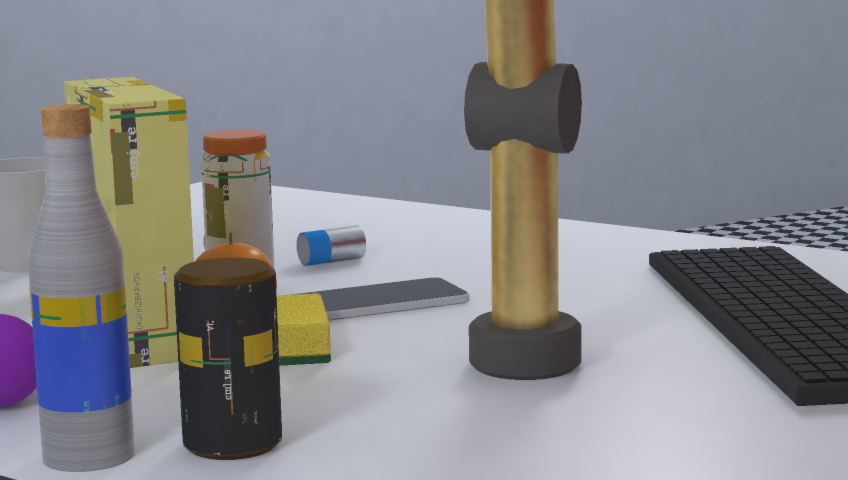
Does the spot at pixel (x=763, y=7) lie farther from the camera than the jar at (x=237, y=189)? Yes
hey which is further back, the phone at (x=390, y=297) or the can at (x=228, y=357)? The phone
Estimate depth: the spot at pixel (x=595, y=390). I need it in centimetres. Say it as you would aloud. One hundred nineteen centimetres
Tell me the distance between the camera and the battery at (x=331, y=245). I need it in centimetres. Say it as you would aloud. One hundred fifty-nine centimetres
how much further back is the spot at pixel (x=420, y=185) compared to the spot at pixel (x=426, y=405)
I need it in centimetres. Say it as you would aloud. Three hundred twenty-six centimetres
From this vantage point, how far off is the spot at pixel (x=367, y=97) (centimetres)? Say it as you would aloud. Four hundred thirty centimetres
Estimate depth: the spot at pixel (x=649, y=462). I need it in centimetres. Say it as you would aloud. One hundred four centimetres
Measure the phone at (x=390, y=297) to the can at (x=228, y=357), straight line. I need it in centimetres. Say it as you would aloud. Forty centimetres
